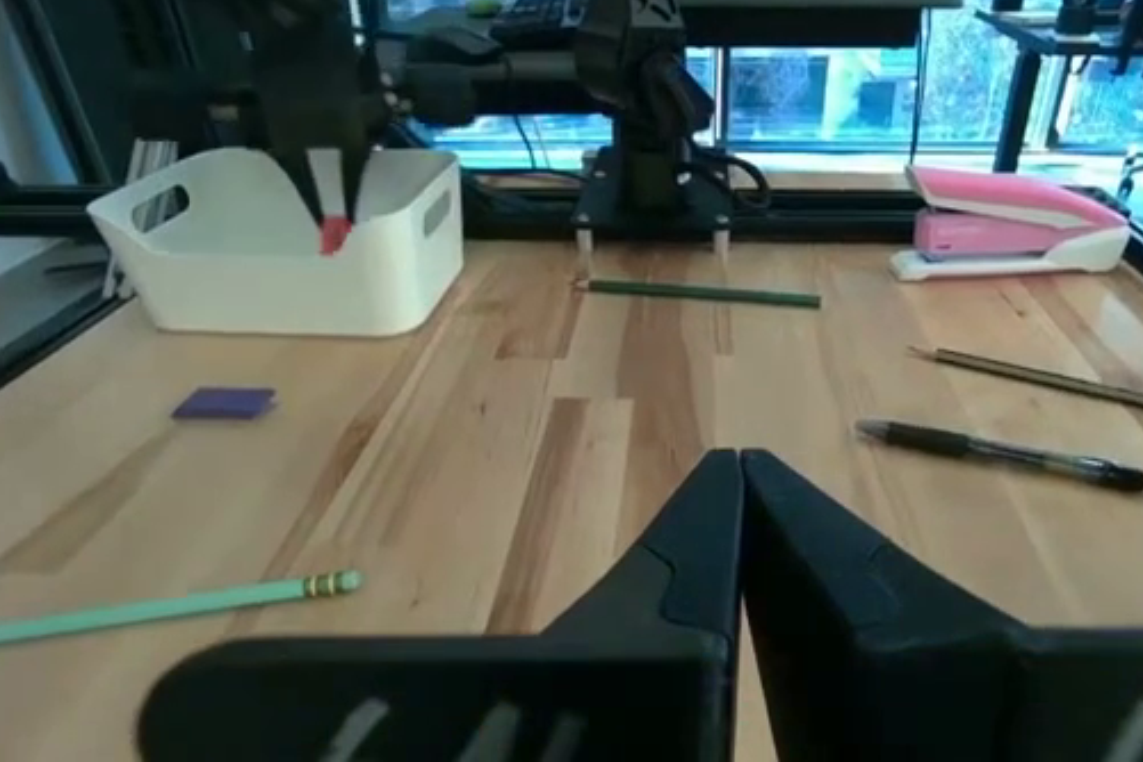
Question: Would a gripper nudging the thin pencil near [329, 582] straight to the image's closest side edge push it right or left?
Answer: Left

Question: Sweeping a sheet leftward across the whole view, which ends up covered last: the pink stapler near [1004, 224] or the thin pencil near [329, 582]?
Answer: The thin pencil

Question: Suppose the image is mirrored across its horizontal midline. Is the pink stapler near [1004, 224] then left or right of centre?
Answer: Right

